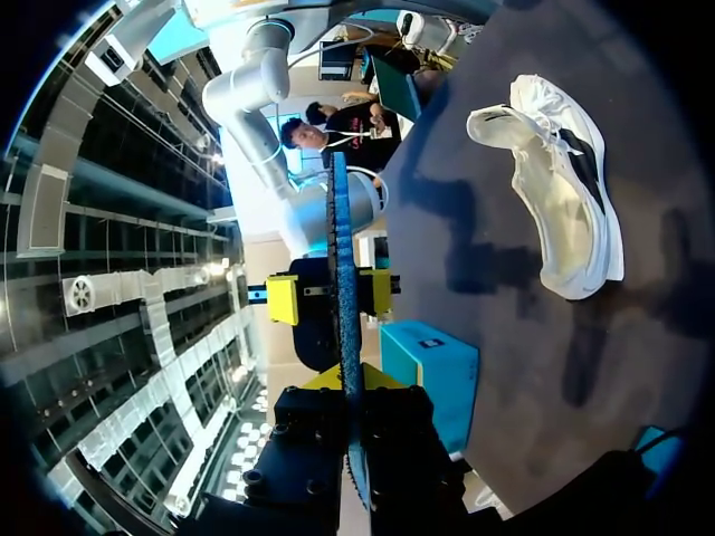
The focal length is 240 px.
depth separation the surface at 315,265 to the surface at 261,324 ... 90.0 in
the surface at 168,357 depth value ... 125.4 in
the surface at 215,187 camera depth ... 215.8 in
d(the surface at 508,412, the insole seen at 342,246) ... 18.5 in
